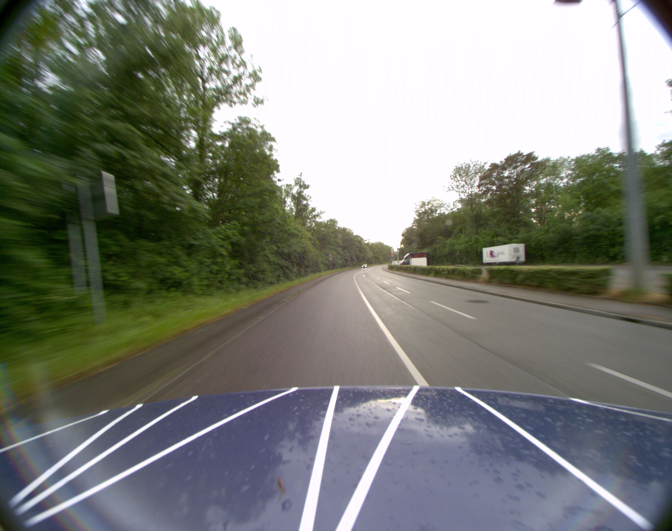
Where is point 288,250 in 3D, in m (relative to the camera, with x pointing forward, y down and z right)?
(21.70, -1.60, -4.50)

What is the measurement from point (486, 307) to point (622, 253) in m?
24.8

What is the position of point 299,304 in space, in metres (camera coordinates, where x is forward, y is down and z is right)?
(10.35, 1.58, -1.65)

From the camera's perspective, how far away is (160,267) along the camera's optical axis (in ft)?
29.3

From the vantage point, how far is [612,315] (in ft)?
19.8

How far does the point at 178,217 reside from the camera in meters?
9.97

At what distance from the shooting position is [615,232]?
2176 cm

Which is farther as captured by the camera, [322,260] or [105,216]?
[322,260]

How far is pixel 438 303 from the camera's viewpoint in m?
9.61

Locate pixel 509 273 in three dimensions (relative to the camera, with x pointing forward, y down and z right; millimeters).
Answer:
(11580, 239, 8466)

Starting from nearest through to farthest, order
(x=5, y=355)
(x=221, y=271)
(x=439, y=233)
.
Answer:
(x=5, y=355) < (x=221, y=271) < (x=439, y=233)

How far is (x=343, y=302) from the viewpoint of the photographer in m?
10.6

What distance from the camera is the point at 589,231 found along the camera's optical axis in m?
23.6

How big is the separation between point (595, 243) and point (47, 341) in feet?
123

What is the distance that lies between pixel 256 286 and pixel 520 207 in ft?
134

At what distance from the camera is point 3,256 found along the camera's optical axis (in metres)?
4.59

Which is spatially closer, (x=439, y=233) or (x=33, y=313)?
(x=33, y=313)

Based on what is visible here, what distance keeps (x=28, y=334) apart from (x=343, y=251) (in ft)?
239

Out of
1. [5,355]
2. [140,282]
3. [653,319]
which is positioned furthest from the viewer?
[140,282]

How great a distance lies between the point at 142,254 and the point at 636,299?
15.5 meters

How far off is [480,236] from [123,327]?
47698mm

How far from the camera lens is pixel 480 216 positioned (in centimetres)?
4670

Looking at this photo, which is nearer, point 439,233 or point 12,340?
point 12,340
